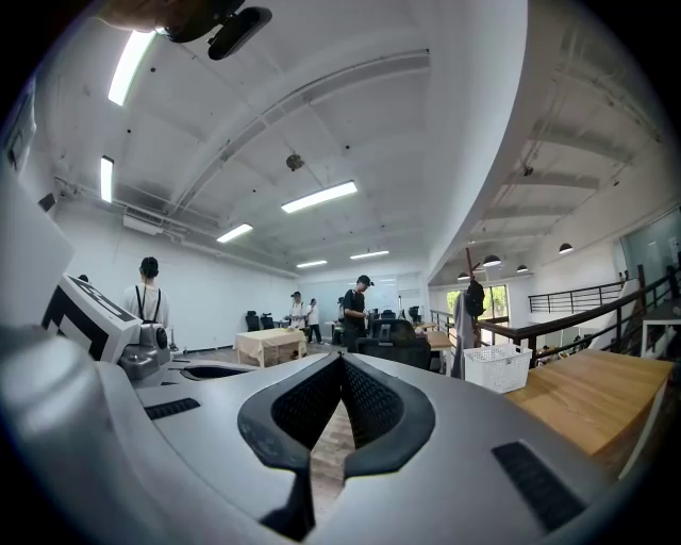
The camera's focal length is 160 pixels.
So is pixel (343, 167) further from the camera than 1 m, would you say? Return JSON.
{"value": true}

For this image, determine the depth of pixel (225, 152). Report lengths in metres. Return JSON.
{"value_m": 1.705}

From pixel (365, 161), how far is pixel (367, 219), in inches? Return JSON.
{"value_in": 81.5}

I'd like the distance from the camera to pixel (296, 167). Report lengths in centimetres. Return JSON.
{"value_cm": 159.2}

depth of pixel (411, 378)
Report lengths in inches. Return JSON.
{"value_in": 2.8}

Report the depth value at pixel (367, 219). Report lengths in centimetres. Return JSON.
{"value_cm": 446.6}

